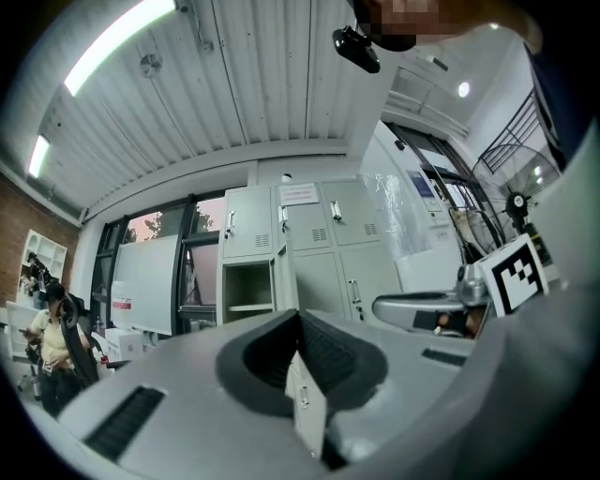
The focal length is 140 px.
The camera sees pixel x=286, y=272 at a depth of 17.3 inches.
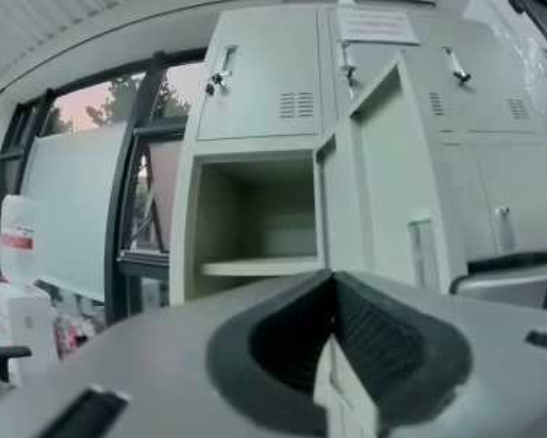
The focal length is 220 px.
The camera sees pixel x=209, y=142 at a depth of 16.8 inches.
